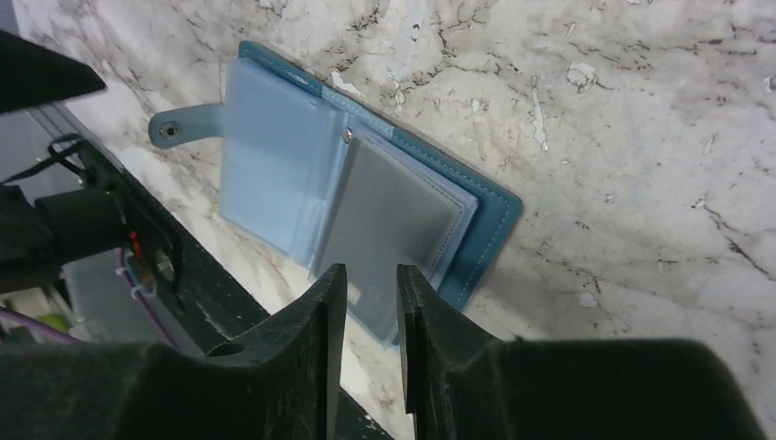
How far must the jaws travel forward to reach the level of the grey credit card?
3 centimetres.
